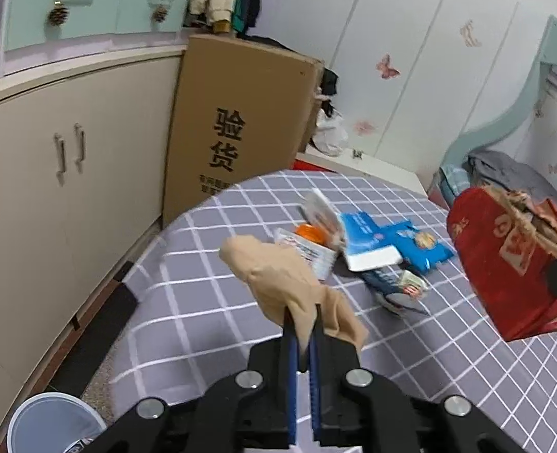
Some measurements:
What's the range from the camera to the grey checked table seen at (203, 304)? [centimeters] 23.3
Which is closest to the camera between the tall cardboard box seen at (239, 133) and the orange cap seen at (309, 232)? orange cap
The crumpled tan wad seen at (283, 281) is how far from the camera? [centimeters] 10.9
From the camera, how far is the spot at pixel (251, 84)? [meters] 0.930
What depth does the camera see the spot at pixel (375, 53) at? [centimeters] 138.6
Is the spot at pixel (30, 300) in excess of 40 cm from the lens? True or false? True.
